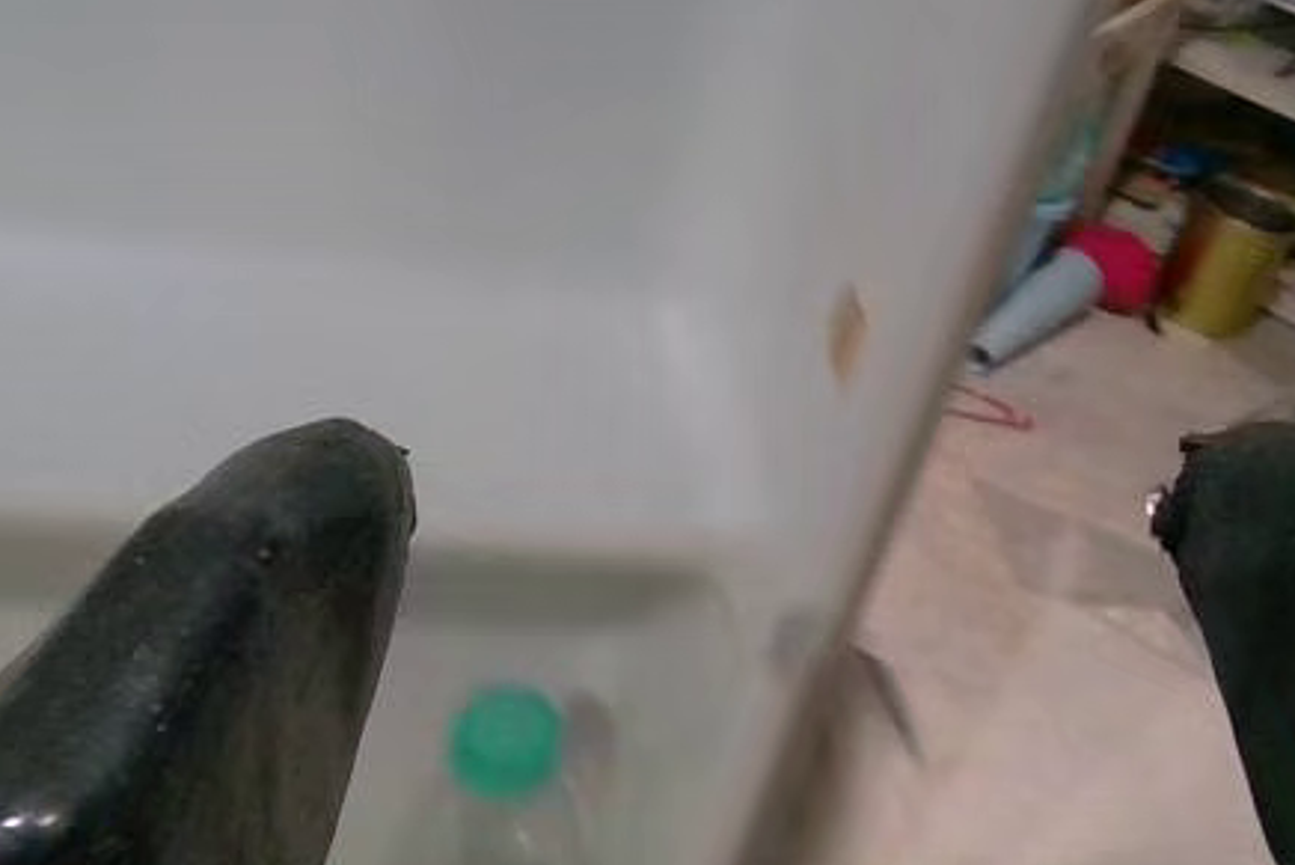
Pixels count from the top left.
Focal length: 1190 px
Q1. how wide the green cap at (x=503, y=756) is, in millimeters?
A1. ~29 millimeters

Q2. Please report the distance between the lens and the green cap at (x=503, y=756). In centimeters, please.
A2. ~31.2 centimeters

